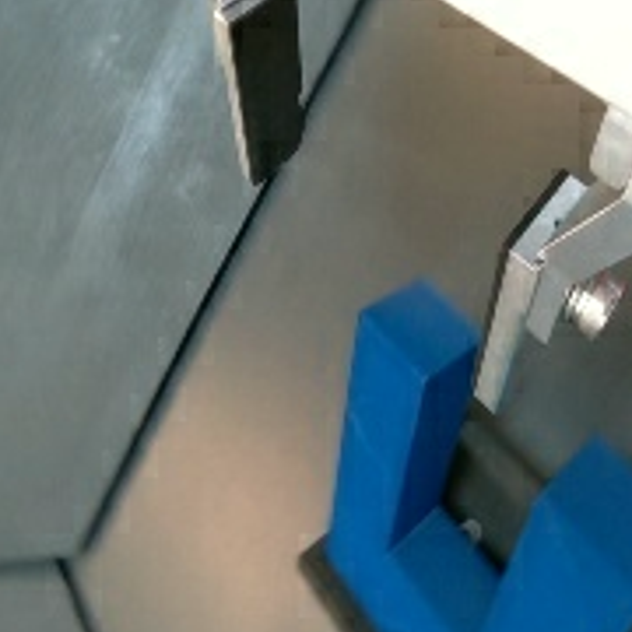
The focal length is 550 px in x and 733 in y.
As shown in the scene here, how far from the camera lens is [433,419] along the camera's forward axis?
0.573ft

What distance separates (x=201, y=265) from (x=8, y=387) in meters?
0.133

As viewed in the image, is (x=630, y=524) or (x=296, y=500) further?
(x=296, y=500)

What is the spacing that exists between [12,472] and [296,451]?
0.634ft

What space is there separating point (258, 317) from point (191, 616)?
0.134 meters

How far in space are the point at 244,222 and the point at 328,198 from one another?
0.190ft

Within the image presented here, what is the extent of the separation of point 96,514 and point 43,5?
0.761 ft

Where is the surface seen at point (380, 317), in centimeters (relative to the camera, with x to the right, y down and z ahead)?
(2.1, 0.1, 17.7)

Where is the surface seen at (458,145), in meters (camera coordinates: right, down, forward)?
(0.072, -0.064, 0.278)

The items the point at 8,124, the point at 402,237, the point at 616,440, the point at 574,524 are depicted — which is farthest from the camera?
the point at 8,124

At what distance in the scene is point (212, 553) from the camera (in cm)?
30.9

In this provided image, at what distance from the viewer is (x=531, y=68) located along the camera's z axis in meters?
0.265

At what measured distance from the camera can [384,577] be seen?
0.202 m

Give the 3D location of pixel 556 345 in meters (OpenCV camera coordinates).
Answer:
(0.104, 0.010, 0.231)

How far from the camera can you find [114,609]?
13.43 inches

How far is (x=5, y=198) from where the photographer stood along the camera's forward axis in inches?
13.08

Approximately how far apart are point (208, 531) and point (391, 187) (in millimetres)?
178

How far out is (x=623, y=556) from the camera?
0.419 ft

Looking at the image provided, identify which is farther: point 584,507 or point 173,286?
point 173,286

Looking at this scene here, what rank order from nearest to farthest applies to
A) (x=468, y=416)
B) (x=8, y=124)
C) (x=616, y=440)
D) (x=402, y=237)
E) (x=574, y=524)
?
(x=574, y=524) → (x=616, y=440) → (x=468, y=416) → (x=402, y=237) → (x=8, y=124)

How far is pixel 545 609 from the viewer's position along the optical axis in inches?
5.63

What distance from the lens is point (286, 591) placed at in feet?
0.911

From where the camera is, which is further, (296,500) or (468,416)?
(296,500)
